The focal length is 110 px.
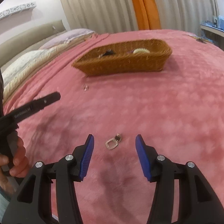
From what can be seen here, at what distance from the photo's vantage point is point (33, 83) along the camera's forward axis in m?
0.474

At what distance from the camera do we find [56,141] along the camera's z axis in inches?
6.94

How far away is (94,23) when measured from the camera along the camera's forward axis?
153.9 cm

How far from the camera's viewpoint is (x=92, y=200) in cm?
9.6

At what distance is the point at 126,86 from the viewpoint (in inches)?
9.20

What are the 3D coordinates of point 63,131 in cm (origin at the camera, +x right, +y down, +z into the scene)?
(-9.5, 3.8, 18.9)

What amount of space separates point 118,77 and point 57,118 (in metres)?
0.185

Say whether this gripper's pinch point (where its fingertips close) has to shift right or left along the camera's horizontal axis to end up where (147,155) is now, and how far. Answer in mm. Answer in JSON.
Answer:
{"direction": "right", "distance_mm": 24}

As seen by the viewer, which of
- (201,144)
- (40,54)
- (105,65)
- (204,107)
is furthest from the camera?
(40,54)

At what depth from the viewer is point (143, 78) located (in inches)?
9.39

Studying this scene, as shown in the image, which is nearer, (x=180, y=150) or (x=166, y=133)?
(x=180, y=150)

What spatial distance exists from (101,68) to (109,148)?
8.66 inches

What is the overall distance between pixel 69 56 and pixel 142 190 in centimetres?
79.1

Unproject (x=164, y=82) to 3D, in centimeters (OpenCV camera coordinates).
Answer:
(11.7, -6.6, 21.1)

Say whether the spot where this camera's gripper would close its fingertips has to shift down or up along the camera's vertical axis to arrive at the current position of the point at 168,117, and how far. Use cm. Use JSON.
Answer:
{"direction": "up", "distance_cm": 2.8}

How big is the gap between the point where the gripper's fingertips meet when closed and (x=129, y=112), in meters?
0.066

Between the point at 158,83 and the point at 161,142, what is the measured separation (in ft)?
0.458

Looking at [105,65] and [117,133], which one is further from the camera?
[105,65]

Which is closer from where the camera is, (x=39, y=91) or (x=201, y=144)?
(x=201, y=144)

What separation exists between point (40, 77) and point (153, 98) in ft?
2.042

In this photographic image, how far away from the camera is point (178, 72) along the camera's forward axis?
226 millimetres

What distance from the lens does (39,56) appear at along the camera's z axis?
574mm

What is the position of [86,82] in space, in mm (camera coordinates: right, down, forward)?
(-74, -87, 300)

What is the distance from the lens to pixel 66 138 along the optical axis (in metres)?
0.175

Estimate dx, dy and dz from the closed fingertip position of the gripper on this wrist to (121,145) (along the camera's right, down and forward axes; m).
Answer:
(0.007, 0.009, 0.013)

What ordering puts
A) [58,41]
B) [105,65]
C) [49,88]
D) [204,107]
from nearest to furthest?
[204,107], [105,65], [49,88], [58,41]

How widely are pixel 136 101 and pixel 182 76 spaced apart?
14.8 centimetres
